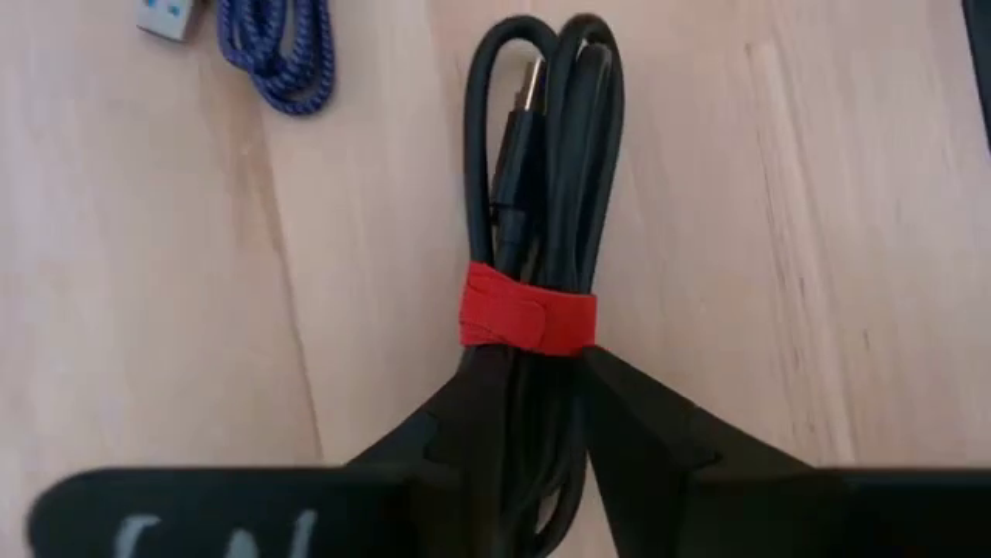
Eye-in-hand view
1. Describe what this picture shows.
A robot gripper's black fingers are at a bundled black cable fastened with a red strap on a light wooden surface, with a blue braided cable nearby.
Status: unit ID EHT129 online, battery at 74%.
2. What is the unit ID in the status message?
The unit ID is EHT129.
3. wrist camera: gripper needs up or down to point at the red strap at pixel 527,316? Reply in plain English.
Judging by the wrist camera, the tool tip reaches alignment with the red strap at pixel 527,316 by moving up.
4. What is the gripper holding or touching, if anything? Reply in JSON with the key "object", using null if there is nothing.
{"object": "bundled black cable"}
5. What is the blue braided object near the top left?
A coiled cable
